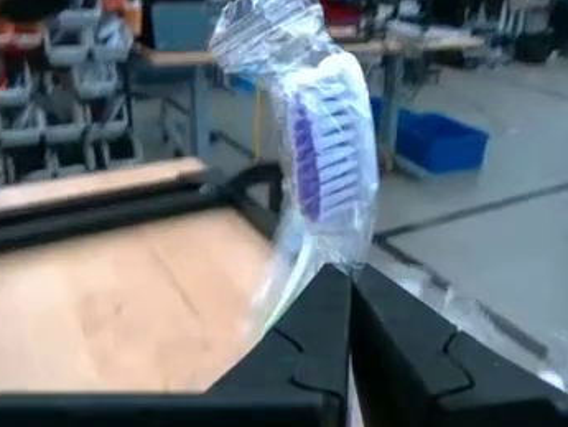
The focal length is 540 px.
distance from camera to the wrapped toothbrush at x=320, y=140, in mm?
About 109 millimeters.
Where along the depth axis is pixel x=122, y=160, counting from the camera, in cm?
About 223.8 centimeters.
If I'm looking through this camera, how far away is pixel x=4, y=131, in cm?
About 194.8 centimeters.
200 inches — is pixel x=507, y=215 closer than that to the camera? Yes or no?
Yes.
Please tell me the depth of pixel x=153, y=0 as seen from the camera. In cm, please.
About 203.8 centimeters.
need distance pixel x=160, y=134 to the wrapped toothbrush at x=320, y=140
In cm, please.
About 310.7 centimeters.
